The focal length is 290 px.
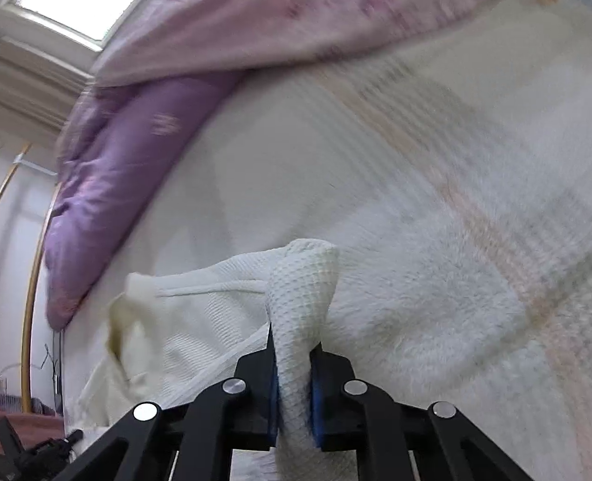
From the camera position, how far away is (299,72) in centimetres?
26.4

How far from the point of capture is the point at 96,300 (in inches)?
17.00

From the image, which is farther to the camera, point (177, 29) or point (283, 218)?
point (177, 29)

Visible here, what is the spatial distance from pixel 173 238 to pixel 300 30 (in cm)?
26.4

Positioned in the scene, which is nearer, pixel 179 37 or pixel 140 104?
pixel 179 37

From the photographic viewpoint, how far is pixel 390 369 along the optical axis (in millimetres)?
129

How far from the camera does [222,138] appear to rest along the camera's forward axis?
31.0 cm

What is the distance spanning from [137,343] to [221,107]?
0.317 m

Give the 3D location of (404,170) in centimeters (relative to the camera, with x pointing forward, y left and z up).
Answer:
(16.2, -6.6, 4.3)

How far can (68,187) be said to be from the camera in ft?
2.010

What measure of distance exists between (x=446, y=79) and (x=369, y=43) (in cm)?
8.8

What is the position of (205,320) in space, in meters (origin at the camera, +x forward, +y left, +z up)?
(0.223, 0.075, -0.066)

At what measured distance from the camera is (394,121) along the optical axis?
17.8 centimetres

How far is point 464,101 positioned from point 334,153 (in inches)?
4.01

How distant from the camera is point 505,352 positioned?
0.320 feet

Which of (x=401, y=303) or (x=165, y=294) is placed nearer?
(x=401, y=303)

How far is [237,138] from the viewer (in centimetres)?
28.8
